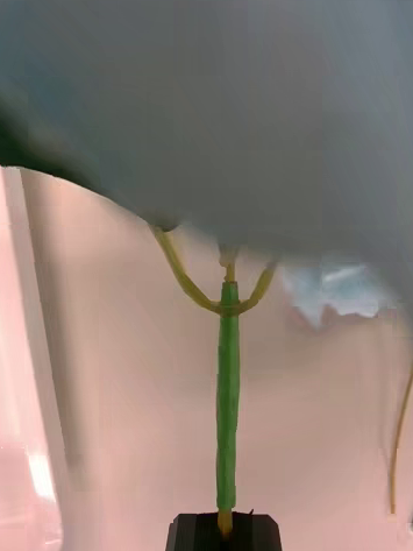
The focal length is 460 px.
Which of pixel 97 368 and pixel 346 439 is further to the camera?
pixel 346 439

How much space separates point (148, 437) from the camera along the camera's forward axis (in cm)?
30.3

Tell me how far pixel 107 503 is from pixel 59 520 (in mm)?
44

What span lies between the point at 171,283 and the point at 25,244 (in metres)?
0.089

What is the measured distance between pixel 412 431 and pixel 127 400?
0.217m

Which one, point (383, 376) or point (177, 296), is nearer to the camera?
point (177, 296)

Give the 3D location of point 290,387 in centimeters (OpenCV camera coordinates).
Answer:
(5.9, 7.9, 31.5)

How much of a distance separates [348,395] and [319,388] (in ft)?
0.080

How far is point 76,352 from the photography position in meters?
0.288

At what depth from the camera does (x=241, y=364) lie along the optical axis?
12.05 inches

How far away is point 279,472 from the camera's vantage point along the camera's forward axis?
0.323 m

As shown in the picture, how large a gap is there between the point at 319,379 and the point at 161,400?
0.112 meters

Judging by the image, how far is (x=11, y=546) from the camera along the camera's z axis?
0.263 meters

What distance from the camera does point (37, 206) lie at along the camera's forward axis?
27.3 cm

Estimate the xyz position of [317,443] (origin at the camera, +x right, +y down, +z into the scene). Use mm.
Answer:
(81, 123, 325)

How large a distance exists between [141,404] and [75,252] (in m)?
0.107

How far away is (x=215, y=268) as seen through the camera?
0.295 meters

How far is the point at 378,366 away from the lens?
32.4 cm

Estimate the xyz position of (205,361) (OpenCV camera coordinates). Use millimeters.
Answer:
(-1, 58, 302)

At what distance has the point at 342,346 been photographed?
317mm

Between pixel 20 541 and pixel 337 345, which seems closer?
pixel 20 541
